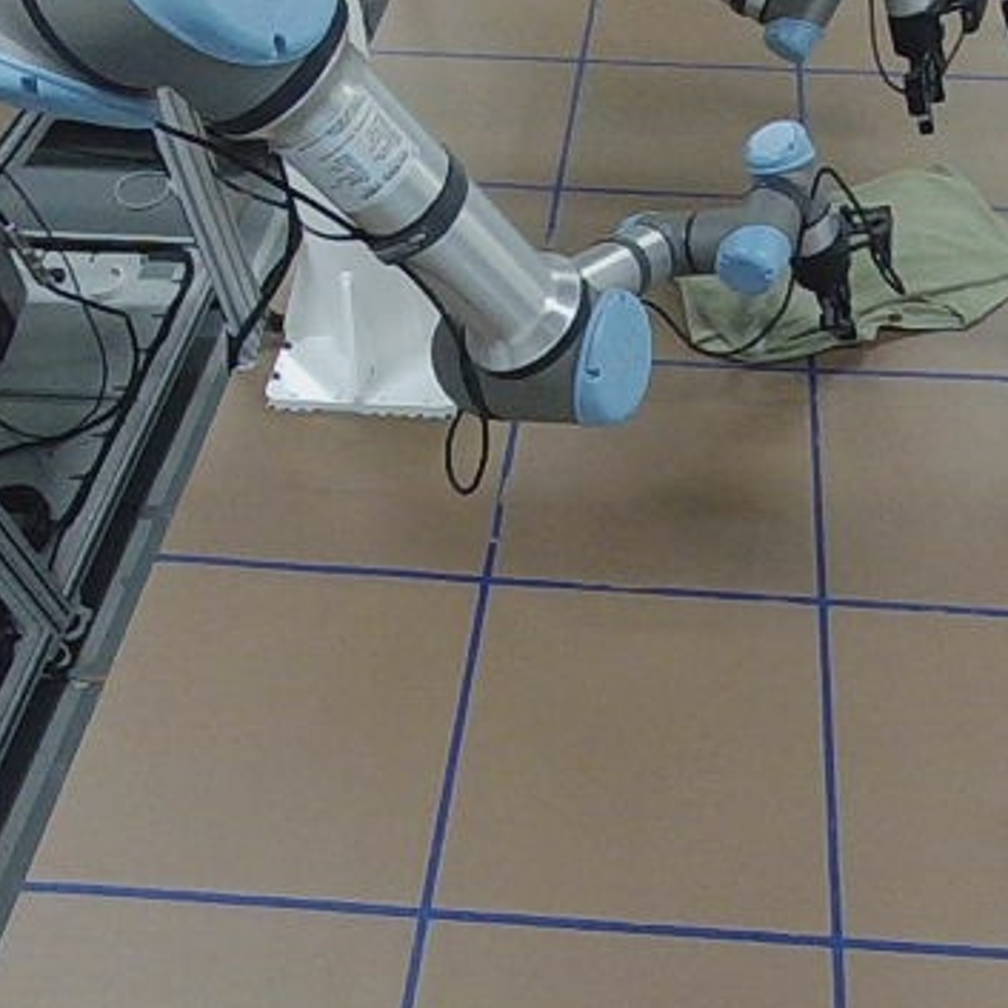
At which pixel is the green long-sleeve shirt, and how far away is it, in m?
(955, 255), 1.601 m
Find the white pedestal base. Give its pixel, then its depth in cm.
(369, 346), 140.5 cm
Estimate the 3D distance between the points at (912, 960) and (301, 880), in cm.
59.6
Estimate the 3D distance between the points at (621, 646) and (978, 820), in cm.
42.3
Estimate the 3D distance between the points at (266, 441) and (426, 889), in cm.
66.9
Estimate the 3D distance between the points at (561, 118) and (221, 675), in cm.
118.9
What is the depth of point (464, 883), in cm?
103.7
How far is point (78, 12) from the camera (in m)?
0.596
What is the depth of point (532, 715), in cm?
115.1
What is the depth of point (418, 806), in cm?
108.8
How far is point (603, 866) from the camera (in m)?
1.049
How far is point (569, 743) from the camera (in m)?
1.127
